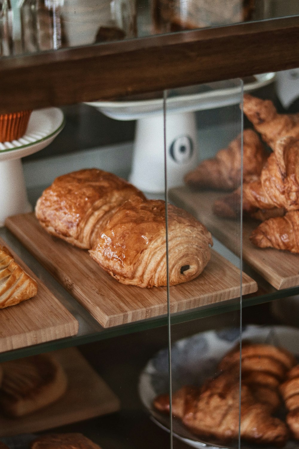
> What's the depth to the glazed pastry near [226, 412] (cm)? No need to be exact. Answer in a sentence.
The glazed pastry near [226, 412] appears at a camera distance of 85 cm.
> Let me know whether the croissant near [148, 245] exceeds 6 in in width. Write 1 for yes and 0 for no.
0
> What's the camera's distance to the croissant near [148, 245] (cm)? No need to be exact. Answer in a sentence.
The range from the camera to the croissant near [148, 245] is 82 cm.
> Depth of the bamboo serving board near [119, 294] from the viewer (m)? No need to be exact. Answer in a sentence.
From where the picture was taken, the bamboo serving board near [119, 294] is about 0.84 m away.
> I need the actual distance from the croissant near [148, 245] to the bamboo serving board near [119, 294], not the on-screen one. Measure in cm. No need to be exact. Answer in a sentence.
The straight-line distance between the croissant near [148, 245] and the bamboo serving board near [119, 294] is 6 cm.
